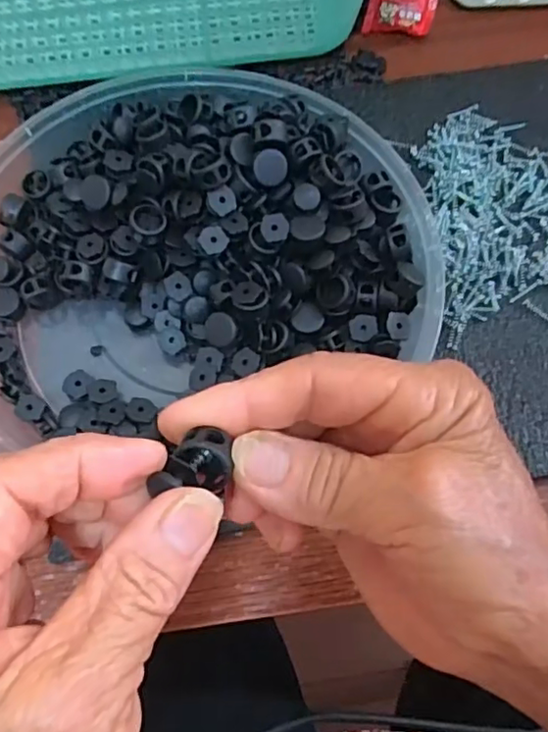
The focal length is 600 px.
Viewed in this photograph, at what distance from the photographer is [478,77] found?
0.374 metres

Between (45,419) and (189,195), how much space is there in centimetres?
12.5

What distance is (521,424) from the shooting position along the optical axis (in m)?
0.292

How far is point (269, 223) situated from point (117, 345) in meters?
0.099

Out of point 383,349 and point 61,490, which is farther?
point 383,349

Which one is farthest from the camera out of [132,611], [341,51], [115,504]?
[341,51]

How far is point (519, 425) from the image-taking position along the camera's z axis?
0.956 ft

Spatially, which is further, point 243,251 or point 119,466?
point 243,251

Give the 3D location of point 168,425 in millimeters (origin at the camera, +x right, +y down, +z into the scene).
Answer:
(-31, 17, 174)

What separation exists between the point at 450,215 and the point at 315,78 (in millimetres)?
132

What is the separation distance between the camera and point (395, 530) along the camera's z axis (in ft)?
0.509

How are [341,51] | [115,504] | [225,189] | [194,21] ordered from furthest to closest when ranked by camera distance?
1. [341,51]
2. [194,21]
3. [225,189]
4. [115,504]

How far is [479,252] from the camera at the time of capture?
0.320m

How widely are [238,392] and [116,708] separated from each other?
0.083 metres

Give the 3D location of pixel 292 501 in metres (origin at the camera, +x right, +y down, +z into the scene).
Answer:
(0.005, 0.039, 0.170)

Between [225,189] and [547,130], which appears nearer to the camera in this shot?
[225,189]

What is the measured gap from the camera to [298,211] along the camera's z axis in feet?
0.950

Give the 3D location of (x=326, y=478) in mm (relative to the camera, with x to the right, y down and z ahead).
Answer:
(15, 32, 169)

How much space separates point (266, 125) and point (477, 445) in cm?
18.7

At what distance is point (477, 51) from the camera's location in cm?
39.2

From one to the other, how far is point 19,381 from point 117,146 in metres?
0.125

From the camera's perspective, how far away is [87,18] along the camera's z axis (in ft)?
1.059

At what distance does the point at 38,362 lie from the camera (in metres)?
0.303
